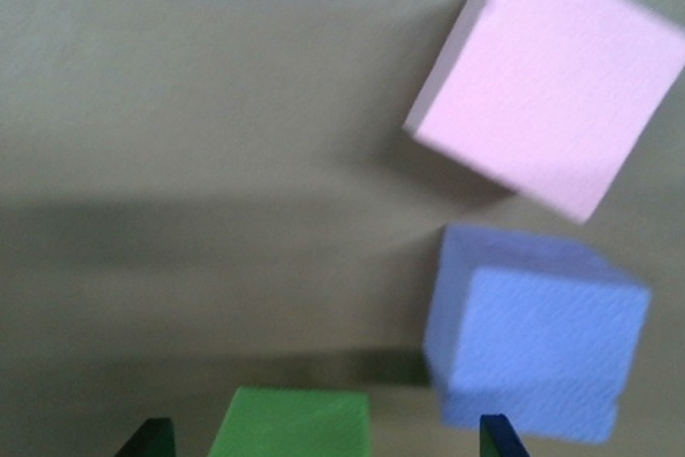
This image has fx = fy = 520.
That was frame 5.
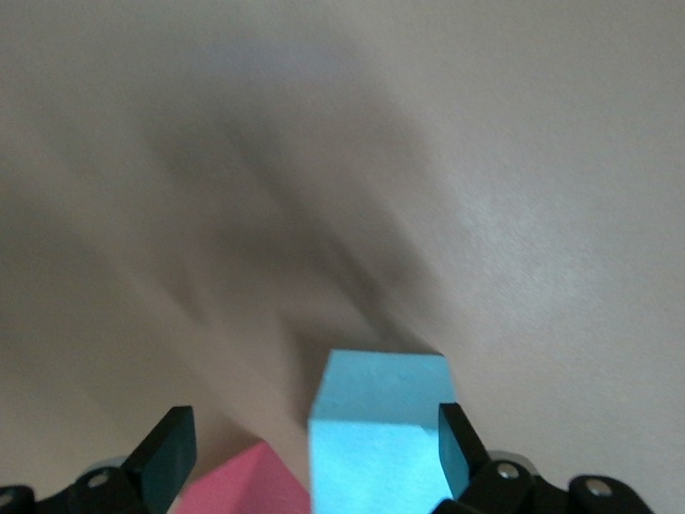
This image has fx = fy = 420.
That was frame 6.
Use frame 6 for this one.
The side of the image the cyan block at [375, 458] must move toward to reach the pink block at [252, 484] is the left.
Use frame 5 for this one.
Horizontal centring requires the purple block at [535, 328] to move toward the left.
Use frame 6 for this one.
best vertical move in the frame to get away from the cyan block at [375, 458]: up
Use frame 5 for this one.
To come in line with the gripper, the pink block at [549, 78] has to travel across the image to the left.
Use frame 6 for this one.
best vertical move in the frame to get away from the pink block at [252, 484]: up
